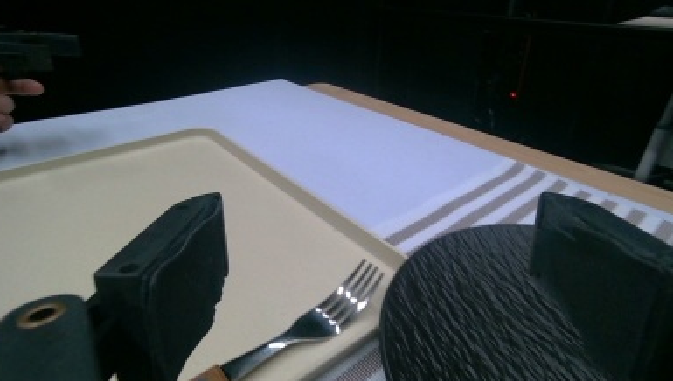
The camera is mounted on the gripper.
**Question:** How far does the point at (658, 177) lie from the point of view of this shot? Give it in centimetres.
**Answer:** 142.4 cm

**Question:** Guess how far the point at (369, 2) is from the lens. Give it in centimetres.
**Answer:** 126.0 cm

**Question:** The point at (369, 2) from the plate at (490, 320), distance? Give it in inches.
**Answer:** 49.6 in

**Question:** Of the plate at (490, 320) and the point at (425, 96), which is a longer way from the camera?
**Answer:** the point at (425, 96)

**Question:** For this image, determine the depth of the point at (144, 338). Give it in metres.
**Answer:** 0.064 m

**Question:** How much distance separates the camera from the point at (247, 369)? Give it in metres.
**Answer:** 0.199 m

